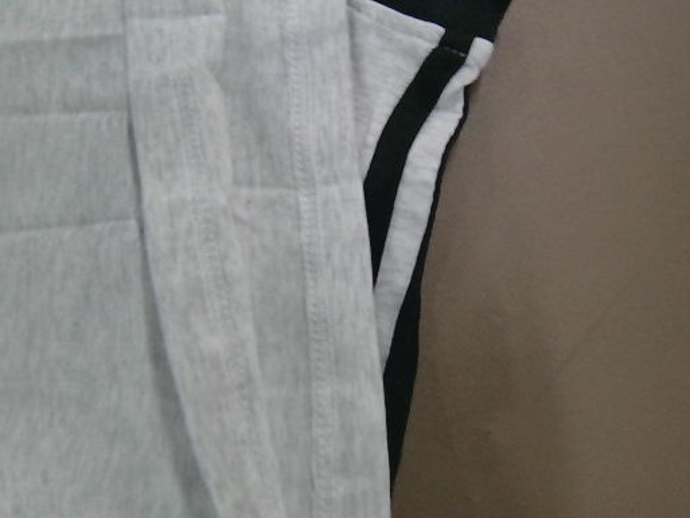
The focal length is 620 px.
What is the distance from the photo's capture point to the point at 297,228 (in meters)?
0.199

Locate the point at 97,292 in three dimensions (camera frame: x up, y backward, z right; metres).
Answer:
(-0.011, -0.198, -0.078)

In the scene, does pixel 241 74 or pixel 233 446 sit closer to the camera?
pixel 233 446

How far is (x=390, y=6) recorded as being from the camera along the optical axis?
0.694 feet

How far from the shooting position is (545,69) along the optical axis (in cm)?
21.4

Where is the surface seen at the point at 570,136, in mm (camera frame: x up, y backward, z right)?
(42, -210, 77)

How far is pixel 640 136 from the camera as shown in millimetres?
210

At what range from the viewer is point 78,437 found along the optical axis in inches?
7.59

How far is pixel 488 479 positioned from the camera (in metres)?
0.193

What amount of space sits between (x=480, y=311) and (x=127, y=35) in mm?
151

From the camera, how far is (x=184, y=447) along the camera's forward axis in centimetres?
19.1

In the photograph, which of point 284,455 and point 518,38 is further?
point 518,38

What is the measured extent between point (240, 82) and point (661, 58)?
14.7 cm

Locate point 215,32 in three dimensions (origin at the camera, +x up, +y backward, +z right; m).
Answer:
(0.077, -0.212, -0.044)

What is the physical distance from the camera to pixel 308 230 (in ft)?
0.651

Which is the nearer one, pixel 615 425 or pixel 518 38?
pixel 615 425

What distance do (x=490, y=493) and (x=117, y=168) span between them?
0.515ft

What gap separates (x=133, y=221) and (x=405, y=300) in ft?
0.298

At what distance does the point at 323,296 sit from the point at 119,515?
0.291 ft

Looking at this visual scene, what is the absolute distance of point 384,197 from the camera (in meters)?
0.200

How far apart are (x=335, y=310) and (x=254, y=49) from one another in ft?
0.305
